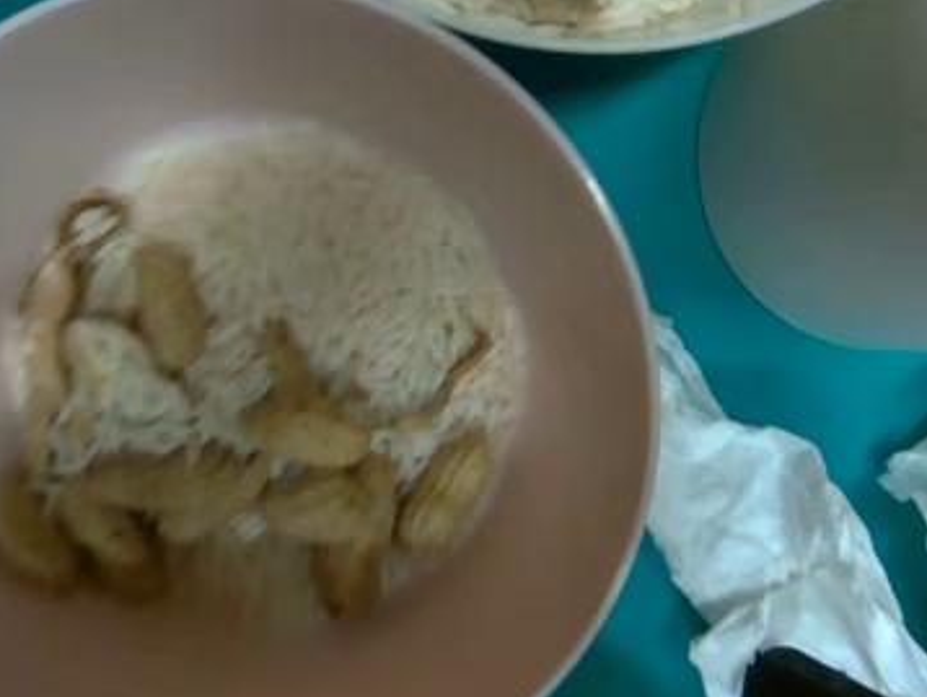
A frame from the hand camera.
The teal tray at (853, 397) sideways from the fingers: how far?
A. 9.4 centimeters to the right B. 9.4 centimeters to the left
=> A
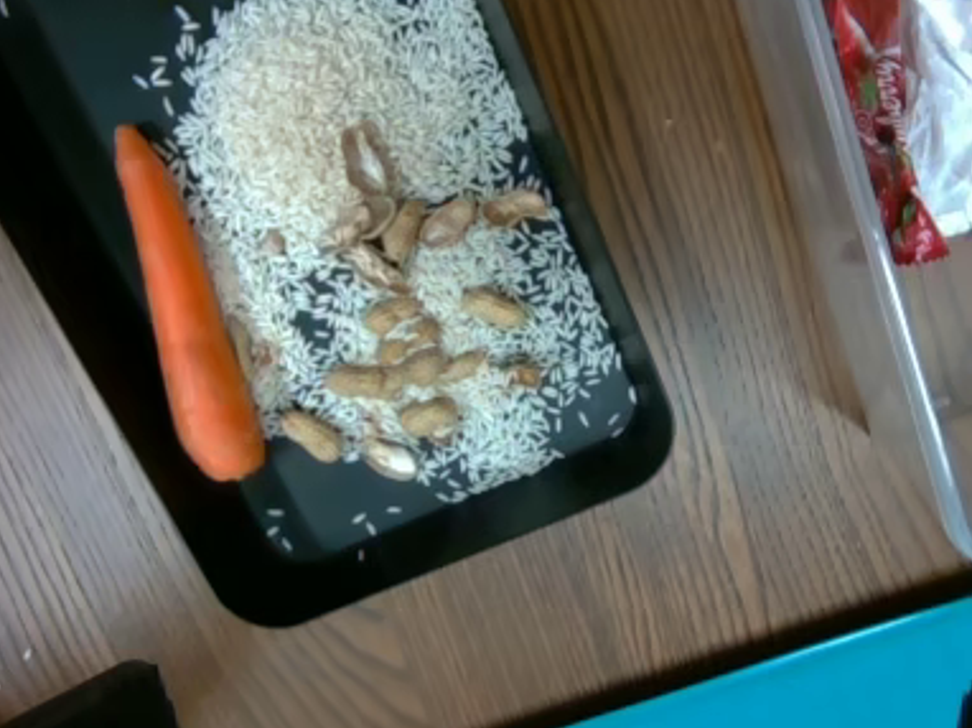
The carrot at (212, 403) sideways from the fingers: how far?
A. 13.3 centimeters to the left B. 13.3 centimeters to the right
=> A
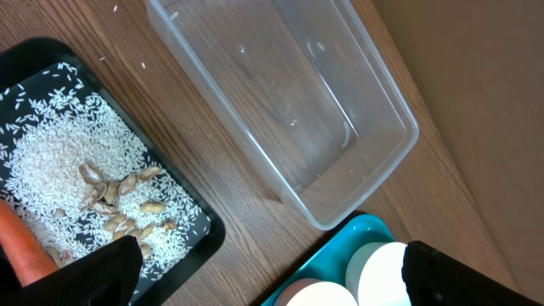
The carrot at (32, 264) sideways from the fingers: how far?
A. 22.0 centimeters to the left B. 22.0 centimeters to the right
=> A
